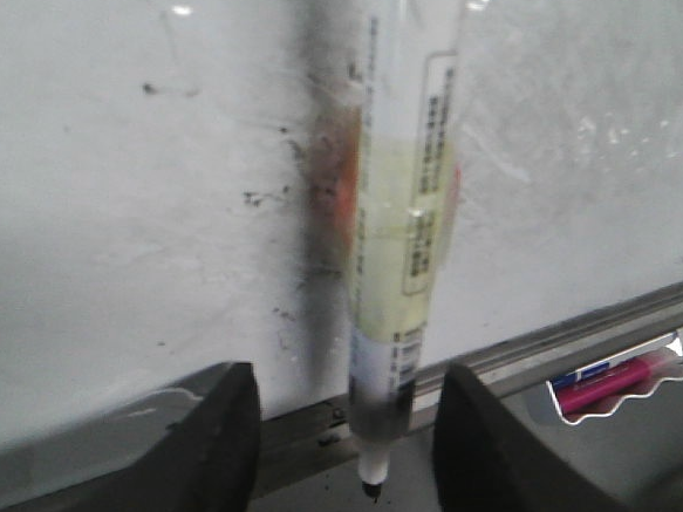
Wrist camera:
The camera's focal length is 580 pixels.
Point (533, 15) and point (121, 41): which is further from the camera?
Point (533, 15)
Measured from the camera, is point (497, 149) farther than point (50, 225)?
Yep
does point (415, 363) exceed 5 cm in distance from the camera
Yep
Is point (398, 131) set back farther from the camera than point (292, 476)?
Nope
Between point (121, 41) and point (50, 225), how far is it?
3.2 cm
